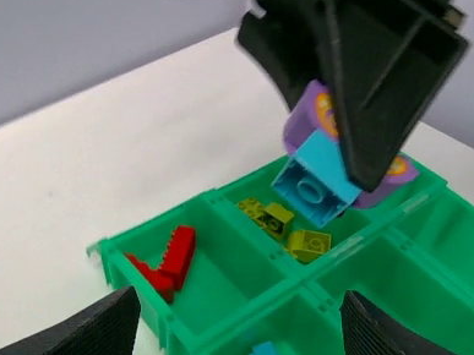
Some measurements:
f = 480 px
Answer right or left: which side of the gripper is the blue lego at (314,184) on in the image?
right

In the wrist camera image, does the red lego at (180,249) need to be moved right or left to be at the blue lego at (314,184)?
right

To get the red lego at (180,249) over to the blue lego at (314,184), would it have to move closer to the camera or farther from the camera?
closer

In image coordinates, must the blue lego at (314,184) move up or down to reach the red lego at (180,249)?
down

